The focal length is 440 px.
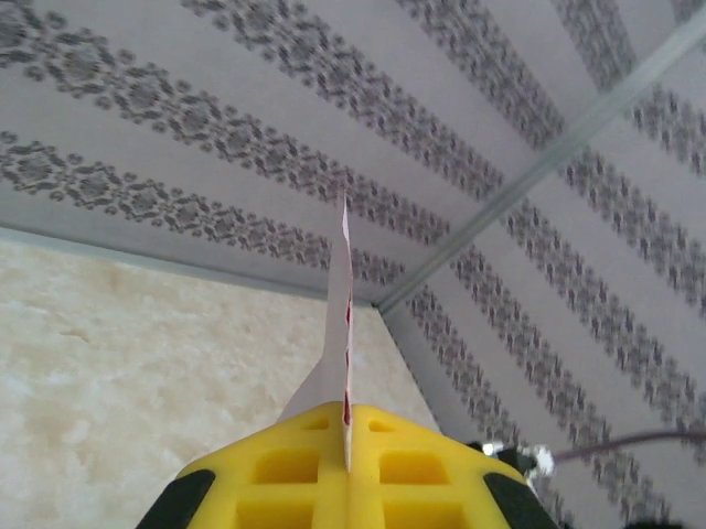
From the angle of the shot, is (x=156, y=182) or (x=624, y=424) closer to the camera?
(x=156, y=182)

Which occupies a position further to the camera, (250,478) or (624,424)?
(624,424)

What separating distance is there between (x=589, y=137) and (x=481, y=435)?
1.904 feet

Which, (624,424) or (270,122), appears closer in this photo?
(270,122)

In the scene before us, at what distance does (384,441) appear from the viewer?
0.074 meters

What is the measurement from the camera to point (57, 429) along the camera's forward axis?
0.382 meters

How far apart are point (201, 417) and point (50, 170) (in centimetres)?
32.0

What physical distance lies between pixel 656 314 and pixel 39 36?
2.779 feet

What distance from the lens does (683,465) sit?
0.608 meters

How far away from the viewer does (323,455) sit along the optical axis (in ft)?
0.230

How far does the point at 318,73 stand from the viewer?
51.6cm

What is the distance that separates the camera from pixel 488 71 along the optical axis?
615 mm

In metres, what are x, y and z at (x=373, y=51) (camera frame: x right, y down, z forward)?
(0.034, -0.263, 0.523)

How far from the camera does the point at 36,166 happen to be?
0.464m

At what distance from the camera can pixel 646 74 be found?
2.361 feet

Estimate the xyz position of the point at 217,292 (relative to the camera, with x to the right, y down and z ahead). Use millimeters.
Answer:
(-188, 36, 640)

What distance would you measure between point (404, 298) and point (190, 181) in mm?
563
